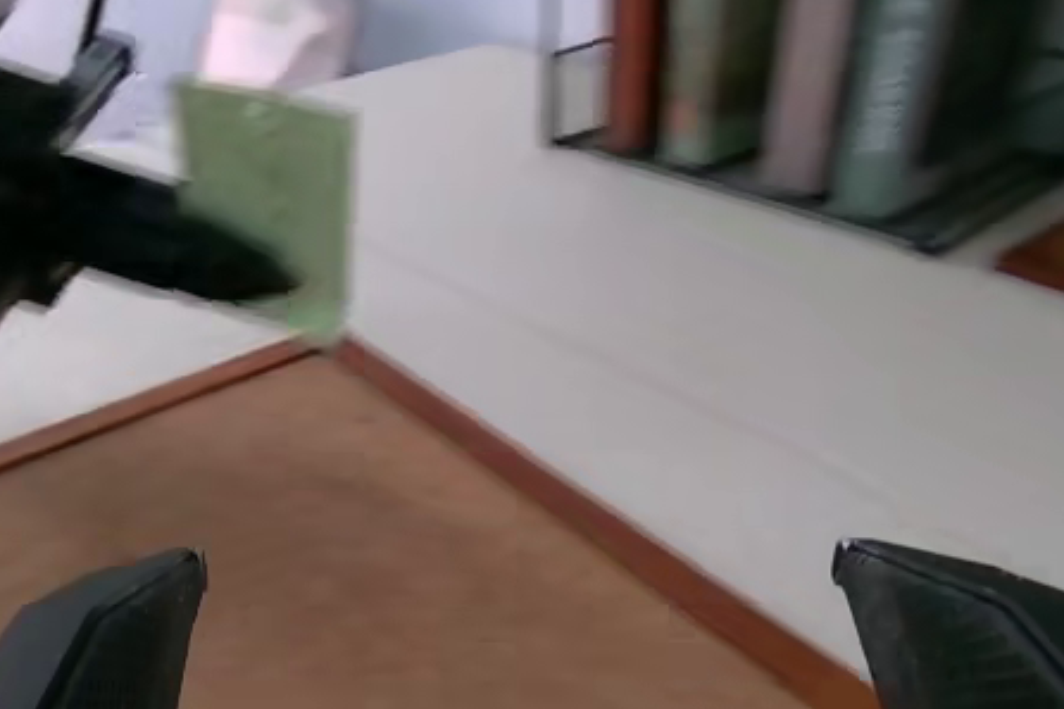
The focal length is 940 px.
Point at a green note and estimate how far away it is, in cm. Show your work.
Pixel: (267, 155)
Opposite edges: (205, 212), (351, 212)
Apparent size = 351 − 205 = 146 px
Actual size ≈ 4.4 cm
Depth = focal length × actual size / apparent size = 940 × 4.4 / 146 = 28.3 cm
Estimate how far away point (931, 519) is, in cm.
35.4
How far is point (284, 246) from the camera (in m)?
0.29
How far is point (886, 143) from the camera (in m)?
0.57
